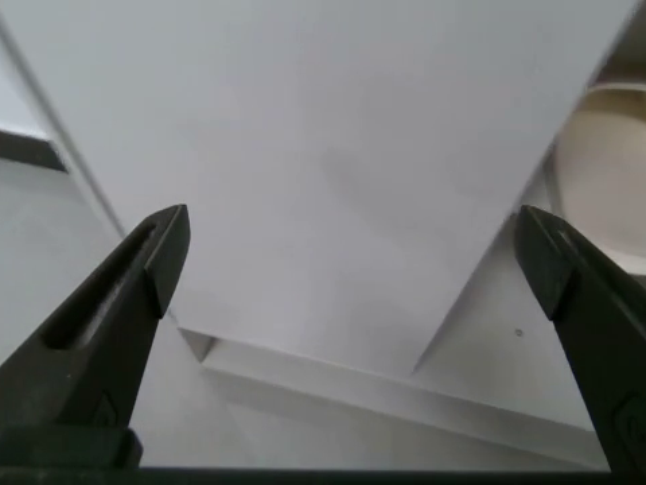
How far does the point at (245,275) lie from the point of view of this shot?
0.371 m
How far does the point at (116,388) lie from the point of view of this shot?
0.085 m
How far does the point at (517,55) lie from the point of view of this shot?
0.173 m
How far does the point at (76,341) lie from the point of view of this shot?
0.081 m
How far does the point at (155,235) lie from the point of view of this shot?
0.108 m
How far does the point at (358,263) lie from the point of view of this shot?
0.318 m
